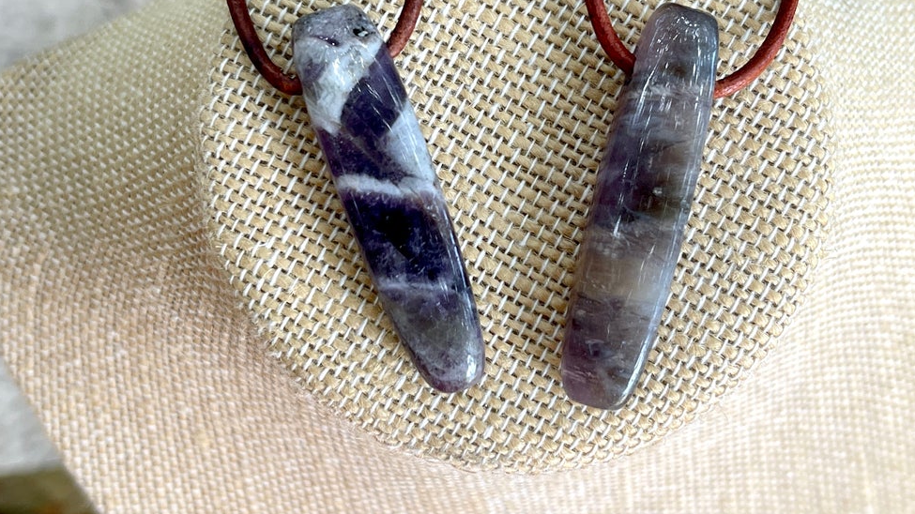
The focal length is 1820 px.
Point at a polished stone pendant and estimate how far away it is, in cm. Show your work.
Position in the image: (641, 205)
Opposite edges: (592, 403), (690, 7)
Size in pixels = √((690 - 592)² + (403 - 7)²) = 408 px
Physical size ≈ 5.1 cm
Distance from the camera = focal length × physical size / size in pixels = 1820 × 5.1 / 408 = 22.8 cm
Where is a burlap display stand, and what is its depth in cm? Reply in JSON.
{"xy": [509, 479], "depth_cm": 27.4}
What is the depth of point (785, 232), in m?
0.23
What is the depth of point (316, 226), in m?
0.24
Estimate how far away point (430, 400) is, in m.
0.24
